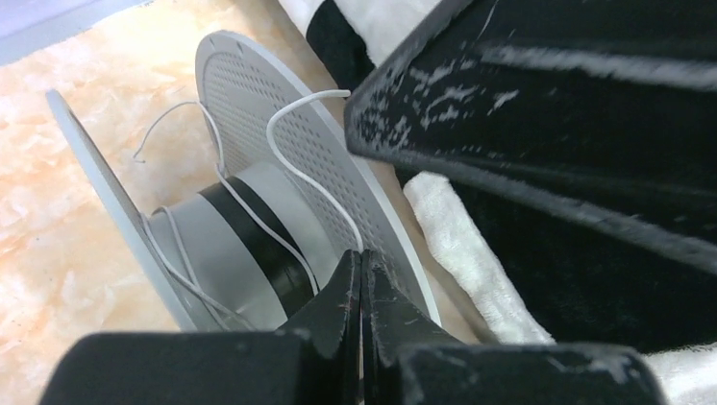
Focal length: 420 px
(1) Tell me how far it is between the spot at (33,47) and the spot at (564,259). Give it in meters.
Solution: 0.403m
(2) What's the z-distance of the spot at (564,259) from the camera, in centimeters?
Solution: 22.6cm
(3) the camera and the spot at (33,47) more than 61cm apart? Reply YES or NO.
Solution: NO
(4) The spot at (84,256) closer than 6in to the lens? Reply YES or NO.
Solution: NO
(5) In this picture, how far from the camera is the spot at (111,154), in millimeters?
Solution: 302mm
